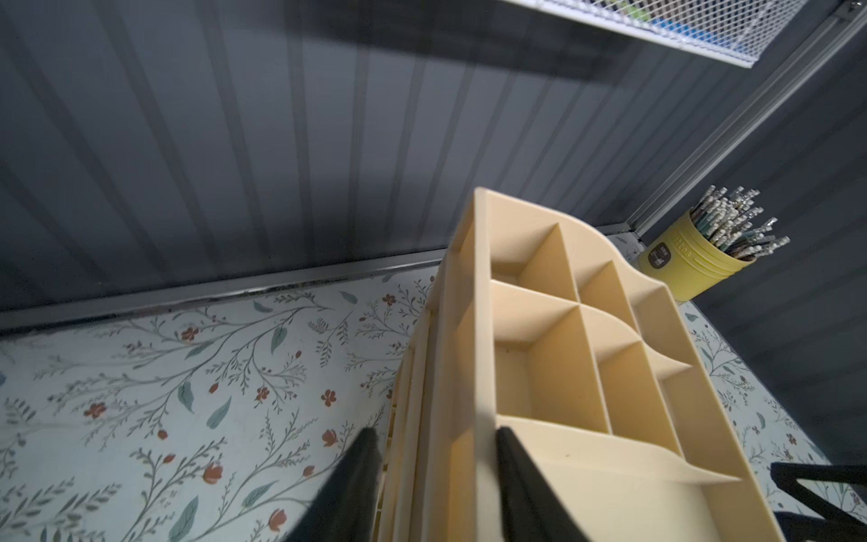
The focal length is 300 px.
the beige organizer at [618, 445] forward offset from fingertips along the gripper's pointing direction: 0.023 m
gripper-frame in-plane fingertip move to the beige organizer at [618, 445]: right 0.080 m, then down 0.035 m
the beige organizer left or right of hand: right
